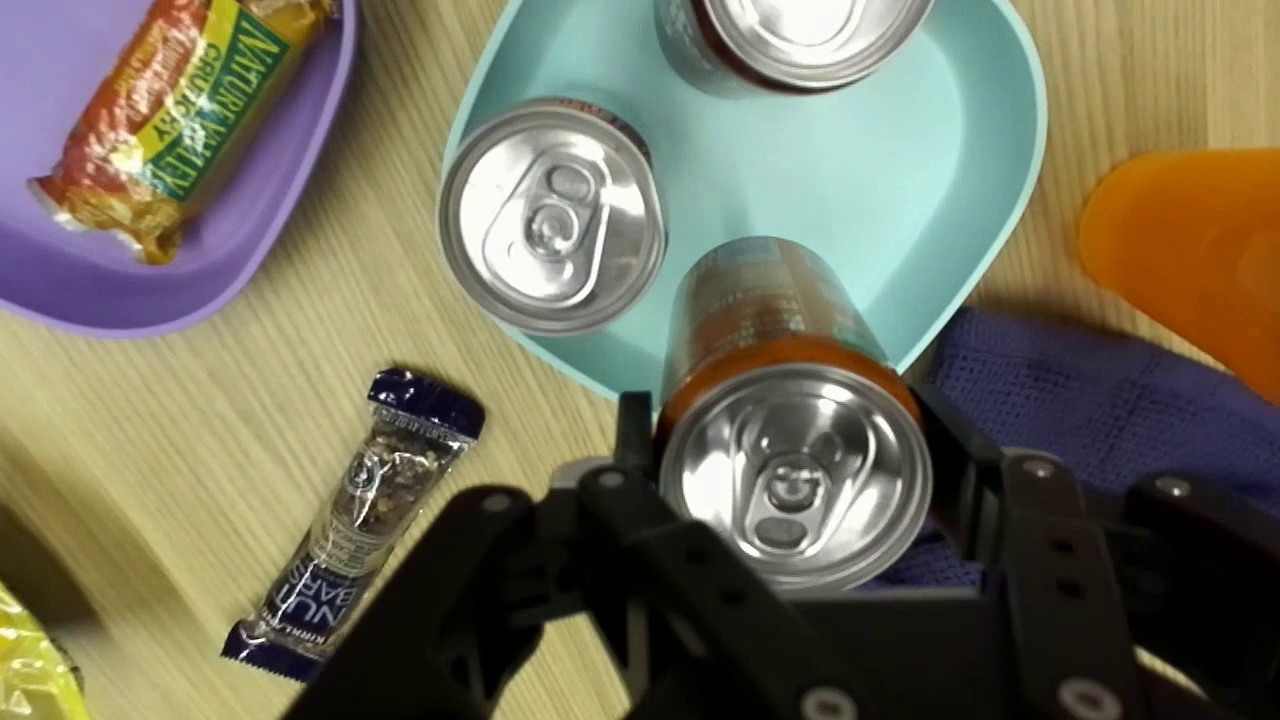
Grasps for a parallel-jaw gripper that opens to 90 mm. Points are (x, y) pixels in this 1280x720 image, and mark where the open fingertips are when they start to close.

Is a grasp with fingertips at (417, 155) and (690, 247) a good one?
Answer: Yes

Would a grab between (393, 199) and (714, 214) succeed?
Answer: Yes

